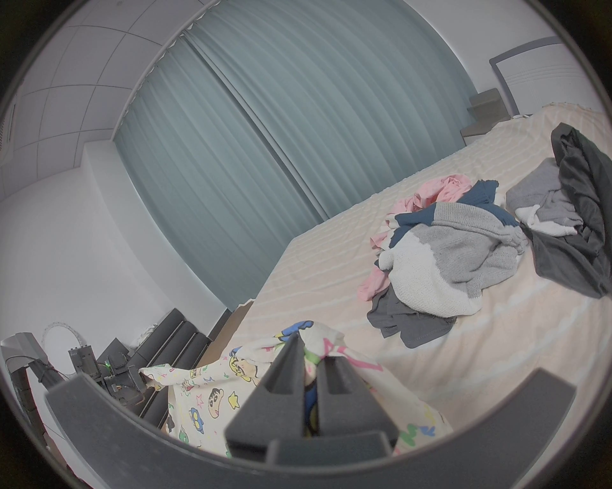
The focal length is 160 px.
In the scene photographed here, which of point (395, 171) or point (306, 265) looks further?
point (395, 171)

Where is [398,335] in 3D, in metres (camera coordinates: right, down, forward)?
(0.149, 0.145, 0.223)

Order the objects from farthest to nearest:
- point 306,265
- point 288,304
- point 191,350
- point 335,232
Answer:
point 191,350, point 335,232, point 306,265, point 288,304

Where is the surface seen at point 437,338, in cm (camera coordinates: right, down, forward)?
(18.8, 13.4, 17.7)

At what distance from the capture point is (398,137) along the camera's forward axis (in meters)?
0.950

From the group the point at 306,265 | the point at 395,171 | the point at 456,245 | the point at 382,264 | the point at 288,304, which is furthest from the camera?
the point at 395,171

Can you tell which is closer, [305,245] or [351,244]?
[351,244]

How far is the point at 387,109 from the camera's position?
876mm

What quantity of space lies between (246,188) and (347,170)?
81.5cm

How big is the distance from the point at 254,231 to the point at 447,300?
1.450m

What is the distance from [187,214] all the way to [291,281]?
1468mm

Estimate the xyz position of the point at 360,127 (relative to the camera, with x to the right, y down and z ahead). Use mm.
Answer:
(383, -816, 968)

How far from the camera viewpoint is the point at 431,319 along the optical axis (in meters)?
0.198

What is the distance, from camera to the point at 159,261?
1.412 m

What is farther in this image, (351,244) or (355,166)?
(355,166)

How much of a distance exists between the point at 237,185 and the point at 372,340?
4.601ft

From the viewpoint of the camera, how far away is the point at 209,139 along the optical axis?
3.668ft

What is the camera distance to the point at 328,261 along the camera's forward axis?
0.600 m

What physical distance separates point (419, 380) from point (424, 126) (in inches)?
57.26

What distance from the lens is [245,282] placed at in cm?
173.7

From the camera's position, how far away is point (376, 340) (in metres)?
0.242

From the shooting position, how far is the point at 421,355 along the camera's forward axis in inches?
6.84

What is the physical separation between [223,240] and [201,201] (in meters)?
0.435
